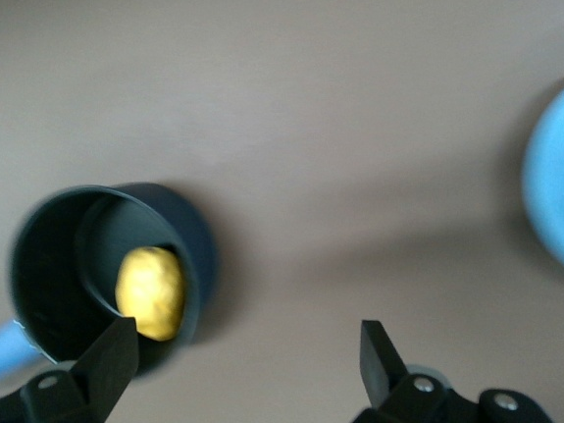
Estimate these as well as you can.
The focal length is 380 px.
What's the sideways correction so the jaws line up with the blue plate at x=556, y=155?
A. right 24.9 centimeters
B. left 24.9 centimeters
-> A. right 24.9 centimeters
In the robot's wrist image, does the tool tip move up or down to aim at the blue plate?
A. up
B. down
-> A. up
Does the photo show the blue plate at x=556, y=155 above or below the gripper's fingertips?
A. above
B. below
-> A. above
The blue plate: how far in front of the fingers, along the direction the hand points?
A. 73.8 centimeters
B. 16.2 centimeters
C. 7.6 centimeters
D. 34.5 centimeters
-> B. 16.2 centimeters
